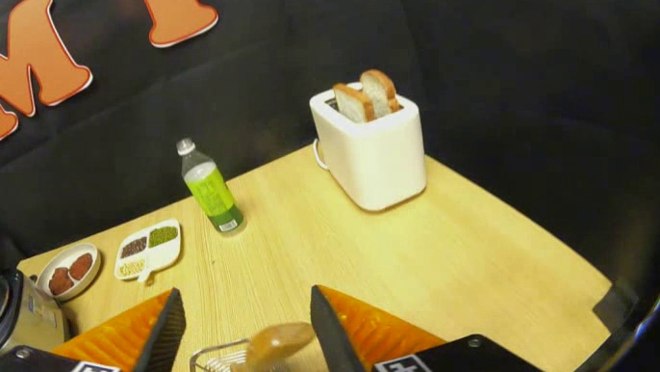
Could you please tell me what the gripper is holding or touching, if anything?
Nothing that can be clearly seen.
I want to know how far the spot at column 415, row 33 is from the spot at column 50, row 219. Give it in millimeters. Tell me briefly.
Around 1182 mm.
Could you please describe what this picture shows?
A robot's gripper with orange and black fingers is over a light wooden table that holds a white toaster with bread in it, a bottle with a green label, and some small dishes of food, with a black cloth backdrop behind.
Now find how far the spot at column 150, row 10 is from the wooden table at column 441, row 256. Give it in millimeters. Tell me briefly.
About 745 mm, straight-line.
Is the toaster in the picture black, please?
No, the toaster is white.
Measure the spot at column 201, row 39 to the spot at column 72, row 184, straight line. Give it in millimeters. Answer in a sentence.
It's about 538 mm.
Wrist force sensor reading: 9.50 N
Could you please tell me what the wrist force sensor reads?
9.50 N
